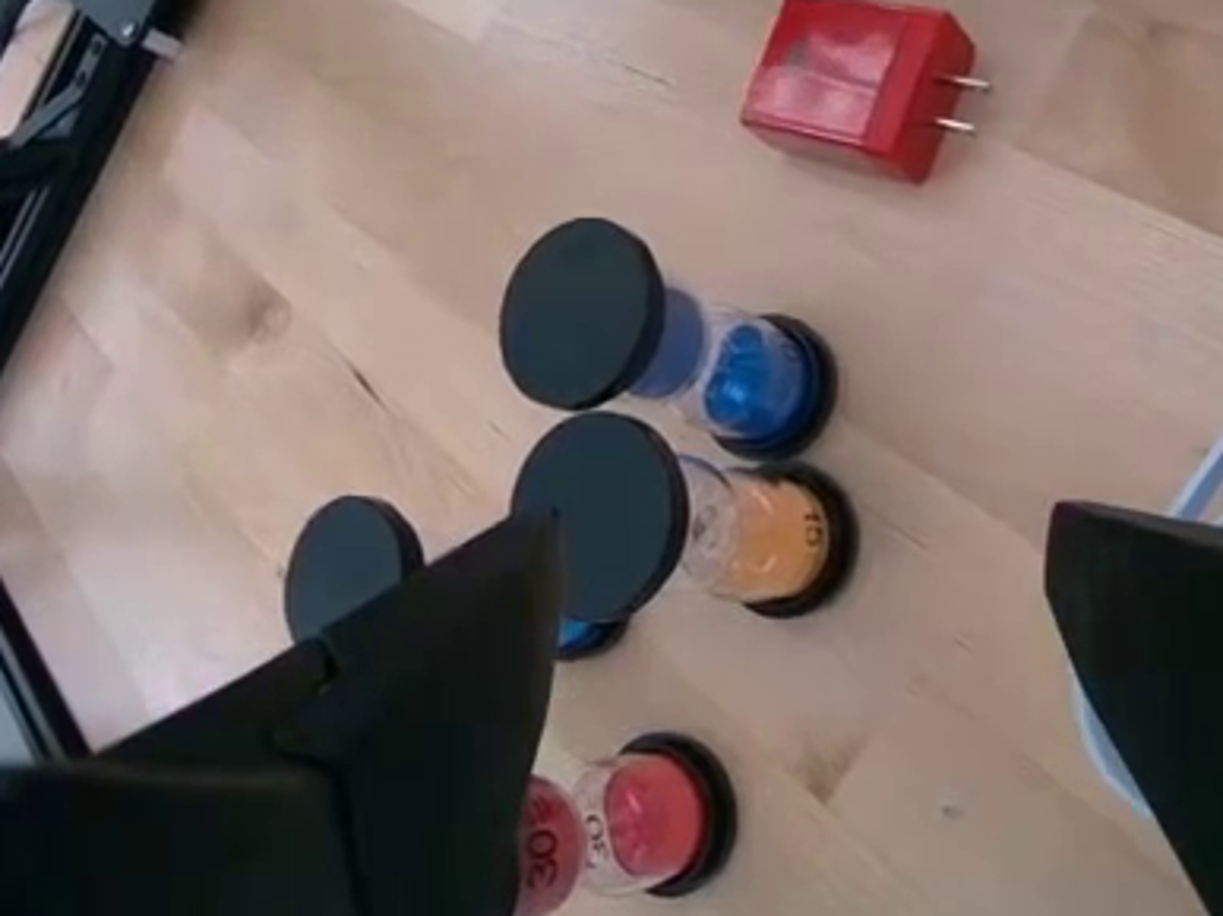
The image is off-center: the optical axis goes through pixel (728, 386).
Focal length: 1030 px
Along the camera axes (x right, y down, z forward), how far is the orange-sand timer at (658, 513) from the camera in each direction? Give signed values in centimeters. -1.4, 2.8, 21.8
